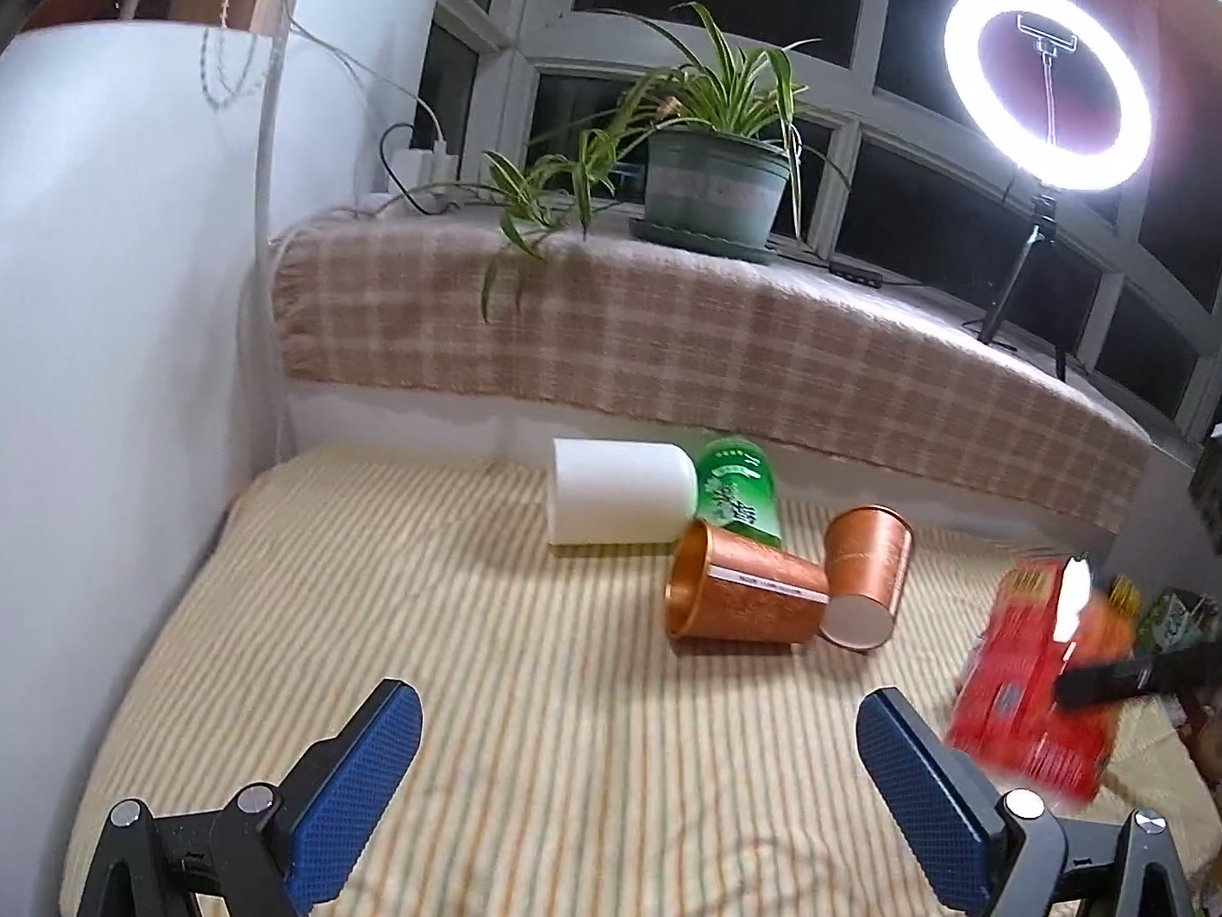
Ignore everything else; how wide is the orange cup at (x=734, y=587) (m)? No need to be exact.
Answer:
0.06 meters
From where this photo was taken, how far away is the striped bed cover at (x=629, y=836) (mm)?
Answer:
217 millimeters
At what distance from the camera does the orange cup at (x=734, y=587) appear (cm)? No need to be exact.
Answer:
29 centimeters
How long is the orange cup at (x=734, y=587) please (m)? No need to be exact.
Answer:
0.10 meters
